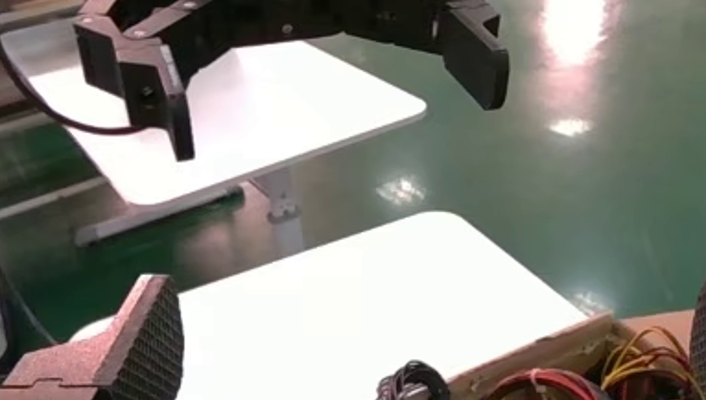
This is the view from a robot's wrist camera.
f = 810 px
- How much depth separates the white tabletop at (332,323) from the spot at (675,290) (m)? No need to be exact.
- 1.0 m
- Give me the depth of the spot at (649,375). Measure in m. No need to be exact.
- 0.5 m
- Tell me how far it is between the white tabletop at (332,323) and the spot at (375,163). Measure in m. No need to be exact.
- 1.7 m
